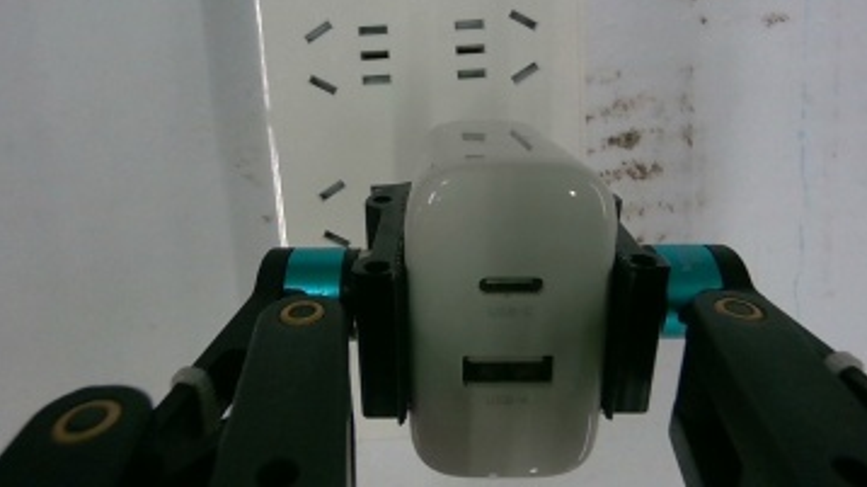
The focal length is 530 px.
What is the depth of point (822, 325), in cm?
18.2
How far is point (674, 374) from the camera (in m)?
0.183
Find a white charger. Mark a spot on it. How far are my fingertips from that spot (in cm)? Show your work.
Where the fingertips would meet: at (474, 226), depth ≈ 11.2 cm
White charger: at (504, 316), depth ≈ 7.8 cm
Forward = object depth − fingertip depth = 7.8 − 11.2 = -3.4 cm
Right of the fingertips ≈ 0.2 cm
Down from the fingertips ≈ 1.1 cm
Total distance = √(forward² + right² + down²) = √((-3.4)² + 0.2² + 1.1²) = 3.6 cm
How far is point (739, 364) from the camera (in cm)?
6.0
